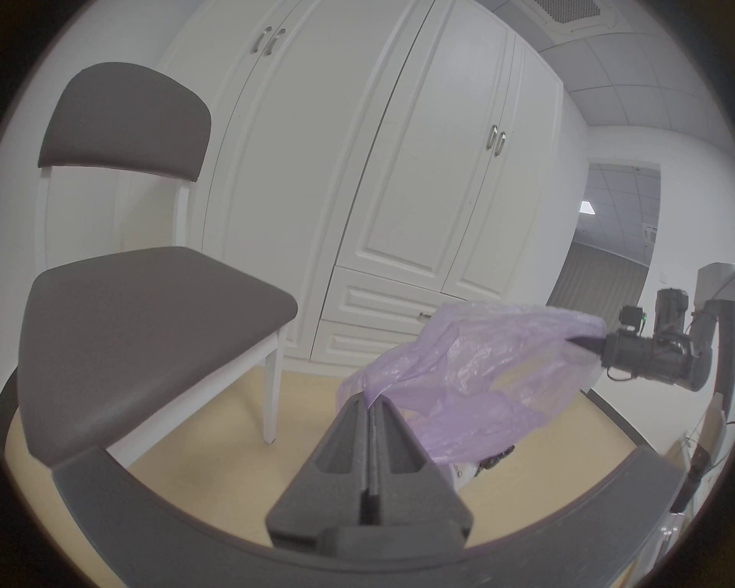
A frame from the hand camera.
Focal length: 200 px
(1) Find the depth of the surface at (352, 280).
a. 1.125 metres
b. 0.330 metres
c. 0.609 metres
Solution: c
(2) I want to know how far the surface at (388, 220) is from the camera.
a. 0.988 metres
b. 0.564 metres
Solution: b
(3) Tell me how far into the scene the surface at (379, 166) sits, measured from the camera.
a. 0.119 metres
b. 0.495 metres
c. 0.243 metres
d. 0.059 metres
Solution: b
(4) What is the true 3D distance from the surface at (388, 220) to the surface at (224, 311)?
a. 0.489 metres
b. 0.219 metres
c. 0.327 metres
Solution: a
